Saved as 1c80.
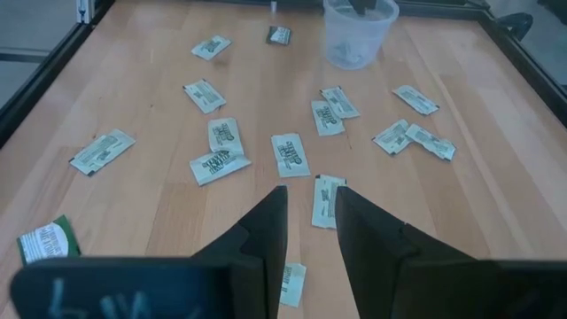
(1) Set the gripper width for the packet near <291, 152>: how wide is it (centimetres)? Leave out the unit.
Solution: 3.4
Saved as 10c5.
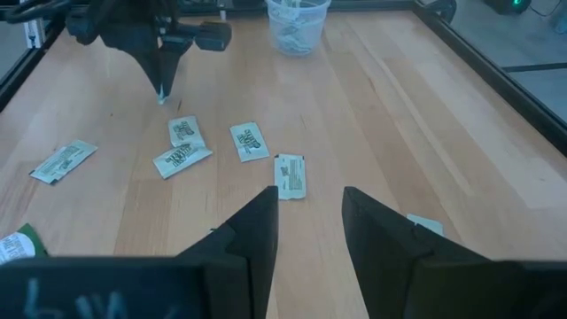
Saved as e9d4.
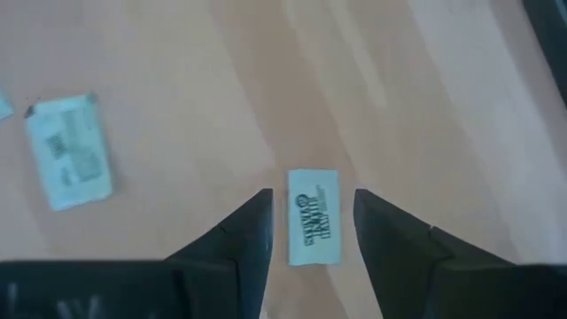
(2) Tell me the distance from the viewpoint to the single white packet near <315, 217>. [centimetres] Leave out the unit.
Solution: 19.1
